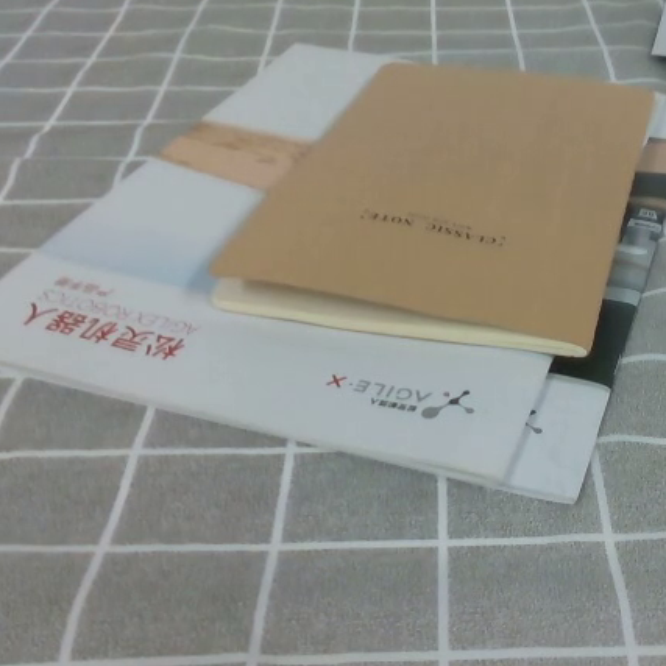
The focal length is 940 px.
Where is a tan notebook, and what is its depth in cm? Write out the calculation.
Position in the image: (456, 208)
Edge pixels: (277, 182), (619, 222)
Size in the image = sqrt((619 - 277)**2 + (222 - 182)**2) = 344 px
Real size ~ 14.6 cm
Distance from the camera = focal length * real size / size in the image = 940 * 14.6 / 344 = 39.9 cm
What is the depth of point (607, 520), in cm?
28.3
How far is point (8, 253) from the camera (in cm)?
39.4
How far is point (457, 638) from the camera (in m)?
0.252
